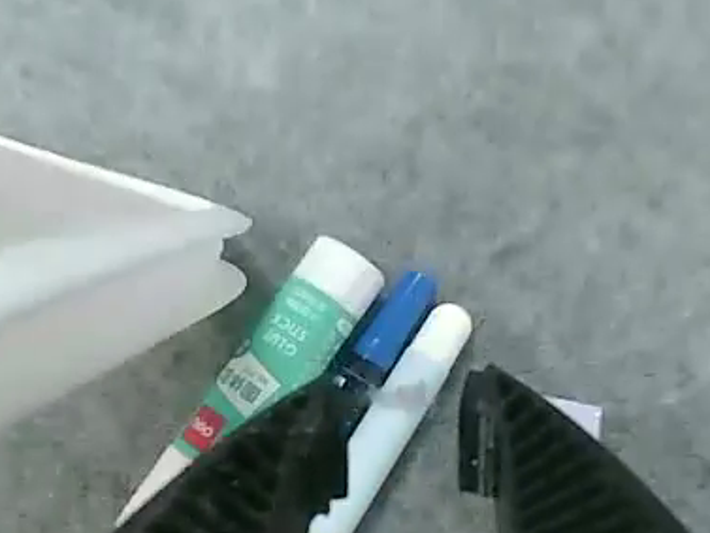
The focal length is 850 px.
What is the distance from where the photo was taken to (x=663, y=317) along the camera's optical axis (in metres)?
0.215

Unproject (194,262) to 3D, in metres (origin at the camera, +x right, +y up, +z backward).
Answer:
(-0.034, 0.001, -0.185)

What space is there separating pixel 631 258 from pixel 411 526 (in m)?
0.088

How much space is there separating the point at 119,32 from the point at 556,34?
11.6cm

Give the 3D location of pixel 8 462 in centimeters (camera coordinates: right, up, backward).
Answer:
(-8.0, -4.6, -20.5)

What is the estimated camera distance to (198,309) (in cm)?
19.5

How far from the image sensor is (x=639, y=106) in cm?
22.8

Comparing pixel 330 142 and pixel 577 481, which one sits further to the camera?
pixel 330 142

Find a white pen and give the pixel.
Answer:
(390, 417)

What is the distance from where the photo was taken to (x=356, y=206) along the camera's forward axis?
8.70 inches

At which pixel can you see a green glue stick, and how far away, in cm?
(277, 347), 19.5 cm

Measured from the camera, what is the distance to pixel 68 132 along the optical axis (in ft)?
0.737

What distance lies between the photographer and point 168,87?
228 millimetres

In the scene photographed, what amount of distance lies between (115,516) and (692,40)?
19.4 centimetres

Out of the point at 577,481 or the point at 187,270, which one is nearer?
the point at 577,481

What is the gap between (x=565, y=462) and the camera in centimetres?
11.0

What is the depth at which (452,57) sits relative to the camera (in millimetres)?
231

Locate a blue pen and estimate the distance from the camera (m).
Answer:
(390, 323), 0.203 m

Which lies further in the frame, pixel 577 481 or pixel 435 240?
pixel 435 240

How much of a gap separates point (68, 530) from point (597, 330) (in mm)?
136
